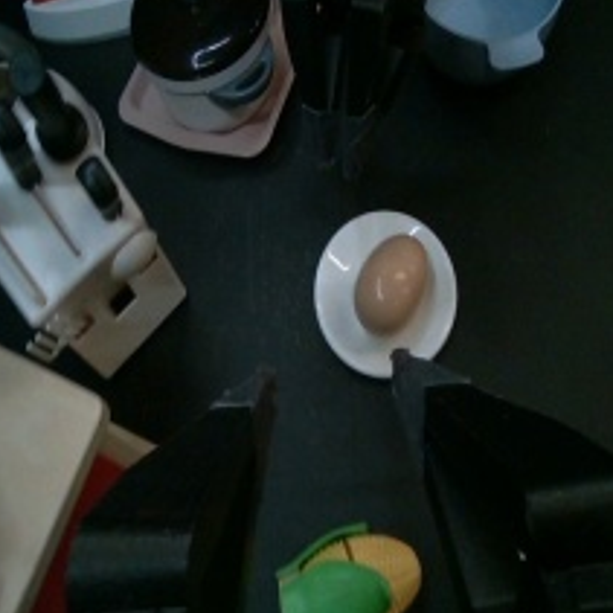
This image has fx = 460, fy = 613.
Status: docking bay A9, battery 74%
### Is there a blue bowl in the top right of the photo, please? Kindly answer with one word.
Yes

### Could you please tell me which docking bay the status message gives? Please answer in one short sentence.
The docking bay is A9.

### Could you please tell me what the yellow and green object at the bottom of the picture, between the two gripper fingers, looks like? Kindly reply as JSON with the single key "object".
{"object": "toy corn cob"}

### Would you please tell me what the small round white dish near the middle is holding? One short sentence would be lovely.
The white dish has a brown egg on it.

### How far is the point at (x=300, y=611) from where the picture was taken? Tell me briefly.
The camera depth at the point at (x=300, y=611) is 24.1 cm.

